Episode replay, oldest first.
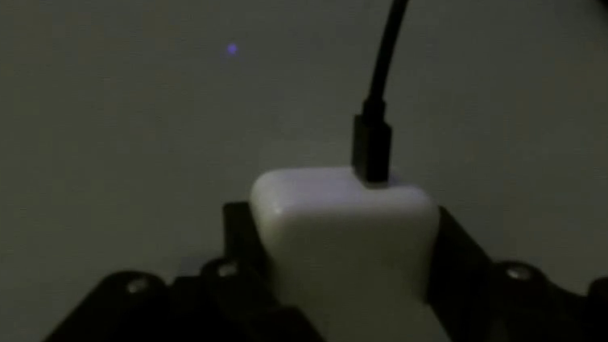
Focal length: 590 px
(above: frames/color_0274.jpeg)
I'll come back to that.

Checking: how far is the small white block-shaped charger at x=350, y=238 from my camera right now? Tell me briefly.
About 15.1 centimeters from the camera.
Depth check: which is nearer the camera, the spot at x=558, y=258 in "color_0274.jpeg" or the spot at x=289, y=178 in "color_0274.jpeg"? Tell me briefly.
Going with the spot at x=289, y=178 in "color_0274.jpeg".
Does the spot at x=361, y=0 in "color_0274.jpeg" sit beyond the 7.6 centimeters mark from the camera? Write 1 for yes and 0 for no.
1
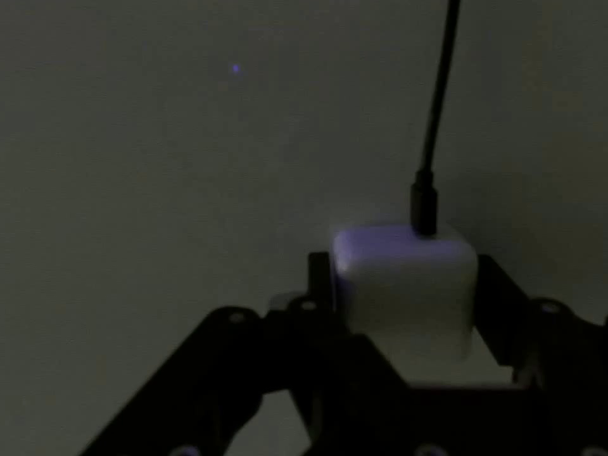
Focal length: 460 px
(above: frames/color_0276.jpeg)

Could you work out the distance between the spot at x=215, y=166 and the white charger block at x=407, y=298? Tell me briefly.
It's about 7.9 centimeters.
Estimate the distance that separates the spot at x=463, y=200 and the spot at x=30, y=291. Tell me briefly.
16.4 centimeters or so.
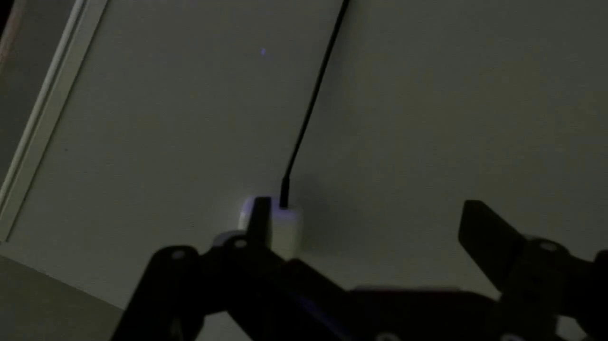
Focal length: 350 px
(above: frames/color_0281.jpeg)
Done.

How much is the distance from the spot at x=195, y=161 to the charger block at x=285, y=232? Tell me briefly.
Close to 8.7 centimeters.
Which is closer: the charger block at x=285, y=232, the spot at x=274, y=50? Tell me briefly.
That's the spot at x=274, y=50.
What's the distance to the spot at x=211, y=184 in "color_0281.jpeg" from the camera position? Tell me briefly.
I'd estimate 26.4 centimeters.
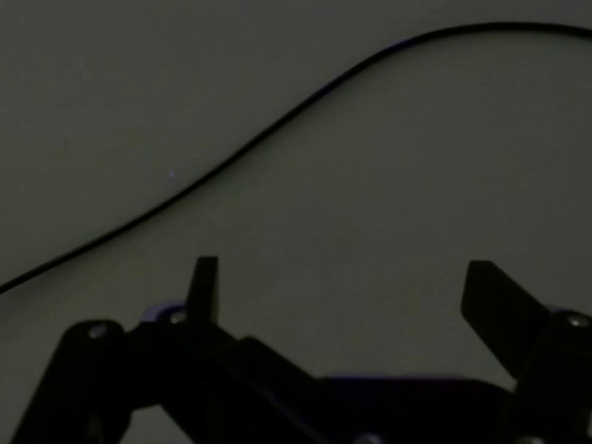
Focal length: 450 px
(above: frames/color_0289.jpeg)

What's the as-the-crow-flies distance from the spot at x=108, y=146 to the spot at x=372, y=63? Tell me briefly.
roughly 13.3 centimeters
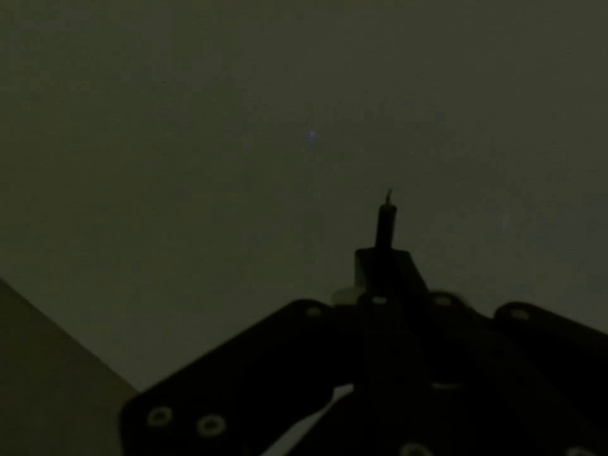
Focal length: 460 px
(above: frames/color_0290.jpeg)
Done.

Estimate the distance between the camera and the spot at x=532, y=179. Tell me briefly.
Depth: 21.1 centimeters.
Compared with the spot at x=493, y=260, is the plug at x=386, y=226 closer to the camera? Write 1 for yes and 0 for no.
1
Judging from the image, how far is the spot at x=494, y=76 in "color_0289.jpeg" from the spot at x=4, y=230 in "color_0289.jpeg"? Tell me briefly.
About 25.1 centimeters.
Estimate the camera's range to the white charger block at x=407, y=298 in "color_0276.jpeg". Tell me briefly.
That's 14.4 centimeters.
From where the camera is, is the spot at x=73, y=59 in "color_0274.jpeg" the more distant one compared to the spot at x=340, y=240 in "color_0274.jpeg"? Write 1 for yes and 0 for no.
1
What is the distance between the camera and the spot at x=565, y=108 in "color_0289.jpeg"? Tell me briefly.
That's 24.3 centimeters.
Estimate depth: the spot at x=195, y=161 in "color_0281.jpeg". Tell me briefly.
That's 25.8 centimeters.
